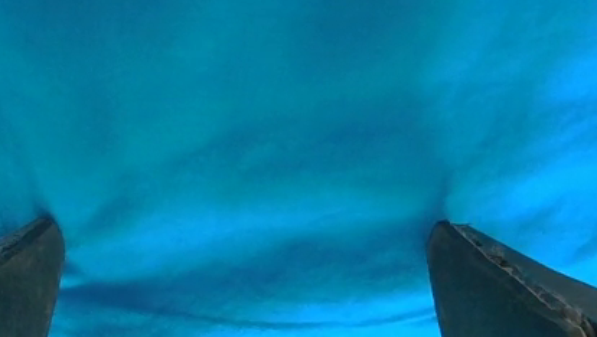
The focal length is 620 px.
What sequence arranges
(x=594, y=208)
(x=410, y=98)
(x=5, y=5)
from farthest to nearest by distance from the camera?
(x=594, y=208) → (x=410, y=98) → (x=5, y=5)

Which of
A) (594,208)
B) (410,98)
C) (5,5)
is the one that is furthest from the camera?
(594,208)

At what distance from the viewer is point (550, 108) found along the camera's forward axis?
0.442 feet

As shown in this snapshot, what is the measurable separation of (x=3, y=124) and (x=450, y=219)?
4.09 inches

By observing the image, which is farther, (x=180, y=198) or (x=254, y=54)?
(x=180, y=198)

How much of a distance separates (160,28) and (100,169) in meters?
0.038

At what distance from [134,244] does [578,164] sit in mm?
105

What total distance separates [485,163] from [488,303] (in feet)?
0.130

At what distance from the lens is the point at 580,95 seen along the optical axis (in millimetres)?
133

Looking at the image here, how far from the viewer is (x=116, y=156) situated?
0.134 m

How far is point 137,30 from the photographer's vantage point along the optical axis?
0.115 meters

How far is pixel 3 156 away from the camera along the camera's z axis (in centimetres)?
13.1

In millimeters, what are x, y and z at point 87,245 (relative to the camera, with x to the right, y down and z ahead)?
(-51, 19, 149)

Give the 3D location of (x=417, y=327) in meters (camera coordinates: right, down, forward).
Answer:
(0.033, 0.045, 0.179)

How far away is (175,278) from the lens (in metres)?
0.161

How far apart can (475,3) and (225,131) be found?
0.182 ft

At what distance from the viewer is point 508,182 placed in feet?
0.483

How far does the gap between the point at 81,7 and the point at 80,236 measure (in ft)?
0.197

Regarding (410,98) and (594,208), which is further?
(594,208)

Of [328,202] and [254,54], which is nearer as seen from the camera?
[254,54]

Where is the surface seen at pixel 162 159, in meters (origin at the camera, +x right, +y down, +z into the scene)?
(-0.030, -0.002, 0.135)

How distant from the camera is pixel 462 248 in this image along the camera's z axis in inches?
5.05

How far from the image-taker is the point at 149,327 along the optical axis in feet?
0.556
